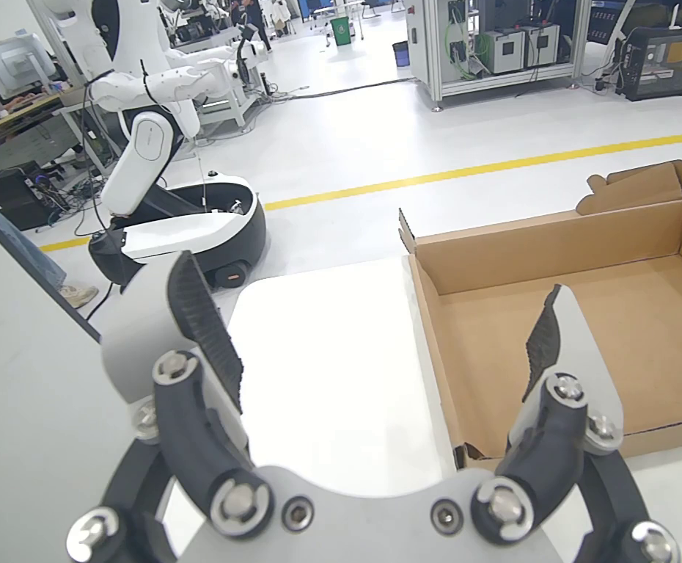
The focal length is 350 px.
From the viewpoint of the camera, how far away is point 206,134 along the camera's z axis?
358.5 cm

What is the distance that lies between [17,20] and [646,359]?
5663 mm

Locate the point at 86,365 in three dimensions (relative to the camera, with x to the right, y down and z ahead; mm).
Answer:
(-372, 123, 532)

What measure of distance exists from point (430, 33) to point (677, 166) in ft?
8.87

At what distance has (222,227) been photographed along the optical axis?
1475 mm

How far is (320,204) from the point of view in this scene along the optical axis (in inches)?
81.36

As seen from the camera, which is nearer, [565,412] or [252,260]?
[565,412]

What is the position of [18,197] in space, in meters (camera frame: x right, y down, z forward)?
(-2.338, -0.608, 2.576)

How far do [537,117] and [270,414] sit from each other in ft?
8.99

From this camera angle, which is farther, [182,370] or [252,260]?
[252,260]

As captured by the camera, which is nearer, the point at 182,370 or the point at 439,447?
the point at 182,370

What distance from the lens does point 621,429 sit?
0.07m

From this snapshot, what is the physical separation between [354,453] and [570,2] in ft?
11.83

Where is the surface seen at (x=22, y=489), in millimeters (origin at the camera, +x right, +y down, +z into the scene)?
(-366, 238, 405)

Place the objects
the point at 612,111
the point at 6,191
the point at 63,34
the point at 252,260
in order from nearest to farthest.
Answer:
the point at 63,34 → the point at 252,260 → the point at 612,111 → the point at 6,191

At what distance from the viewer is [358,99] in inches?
131.39

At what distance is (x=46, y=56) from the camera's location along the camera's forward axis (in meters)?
3.04

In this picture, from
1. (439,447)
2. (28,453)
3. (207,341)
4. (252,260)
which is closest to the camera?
(207,341)

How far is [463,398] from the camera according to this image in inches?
11.05

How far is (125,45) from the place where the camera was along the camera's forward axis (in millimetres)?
1106

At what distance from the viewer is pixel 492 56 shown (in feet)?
8.37

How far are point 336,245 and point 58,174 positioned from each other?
2903 mm

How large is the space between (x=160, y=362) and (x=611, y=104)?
316.2cm
